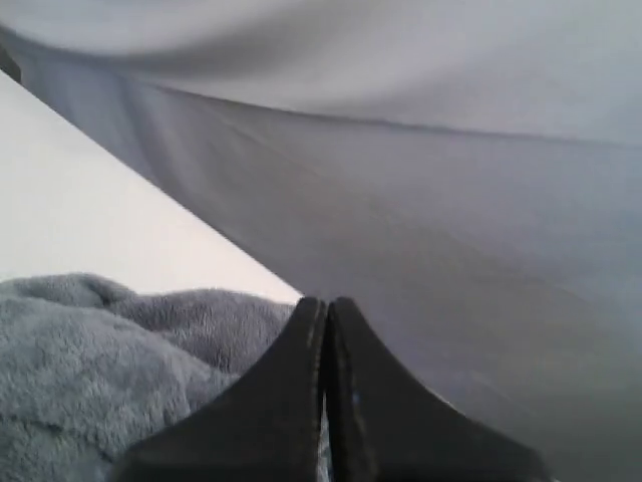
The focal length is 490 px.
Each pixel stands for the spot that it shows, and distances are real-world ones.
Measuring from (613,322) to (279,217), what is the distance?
630mm

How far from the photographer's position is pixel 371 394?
0.241ft

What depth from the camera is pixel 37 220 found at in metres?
0.442

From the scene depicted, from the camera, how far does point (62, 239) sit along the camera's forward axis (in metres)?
0.435

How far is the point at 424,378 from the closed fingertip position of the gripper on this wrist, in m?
0.954

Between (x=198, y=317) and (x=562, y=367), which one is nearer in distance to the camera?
(x=198, y=317)

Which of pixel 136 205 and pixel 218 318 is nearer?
pixel 218 318

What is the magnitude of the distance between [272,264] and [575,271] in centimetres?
61.4

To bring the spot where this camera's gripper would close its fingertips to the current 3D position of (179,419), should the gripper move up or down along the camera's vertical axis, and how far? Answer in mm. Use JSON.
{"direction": "down", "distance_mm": 69}

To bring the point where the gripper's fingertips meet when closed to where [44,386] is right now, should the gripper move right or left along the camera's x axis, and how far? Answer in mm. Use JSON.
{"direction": "left", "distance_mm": 121}

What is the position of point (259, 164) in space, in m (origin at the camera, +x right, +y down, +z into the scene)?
(-0.128, -0.120, 1.033)

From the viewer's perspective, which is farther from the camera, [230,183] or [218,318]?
[230,183]

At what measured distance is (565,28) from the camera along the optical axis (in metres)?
0.626

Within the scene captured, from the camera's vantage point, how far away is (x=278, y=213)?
1051 millimetres

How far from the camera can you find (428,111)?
2.553 ft

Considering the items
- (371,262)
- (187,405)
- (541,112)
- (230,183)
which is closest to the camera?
(187,405)

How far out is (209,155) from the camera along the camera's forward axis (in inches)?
43.63

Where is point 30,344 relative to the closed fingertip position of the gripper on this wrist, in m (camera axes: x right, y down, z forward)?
(-0.137, 0.024, 0.114)

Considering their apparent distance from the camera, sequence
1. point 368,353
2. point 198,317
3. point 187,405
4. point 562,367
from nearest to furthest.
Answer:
point 368,353, point 187,405, point 198,317, point 562,367

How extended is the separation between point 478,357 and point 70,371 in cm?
82.5

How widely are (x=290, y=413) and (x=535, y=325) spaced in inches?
33.87

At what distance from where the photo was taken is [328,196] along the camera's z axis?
0.959m

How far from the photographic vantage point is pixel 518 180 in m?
0.748

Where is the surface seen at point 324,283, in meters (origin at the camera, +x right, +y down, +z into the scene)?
(0.009, 0.132, 1.046)

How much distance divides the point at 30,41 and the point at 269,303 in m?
1.283

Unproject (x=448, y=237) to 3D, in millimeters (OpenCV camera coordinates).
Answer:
(221, 28, 851)

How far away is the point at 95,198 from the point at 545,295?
0.676 meters
